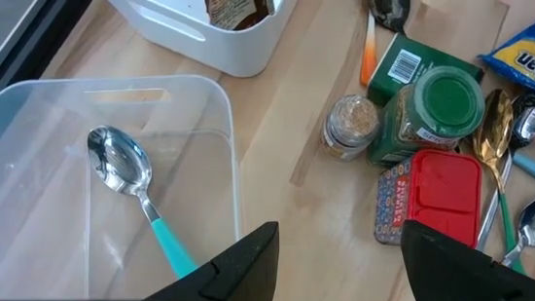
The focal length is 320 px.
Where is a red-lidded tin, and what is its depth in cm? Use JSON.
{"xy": [429, 188], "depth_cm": 20.0}
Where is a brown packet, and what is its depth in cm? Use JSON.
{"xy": [236, 15], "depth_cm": 23.0}
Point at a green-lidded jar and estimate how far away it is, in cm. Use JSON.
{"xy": [433, 112], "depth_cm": 18.1}
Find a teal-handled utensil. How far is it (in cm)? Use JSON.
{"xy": [118, 156], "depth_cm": 23.6}
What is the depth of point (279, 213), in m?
0.27
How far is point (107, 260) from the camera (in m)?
0.25
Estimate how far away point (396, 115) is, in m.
0.21
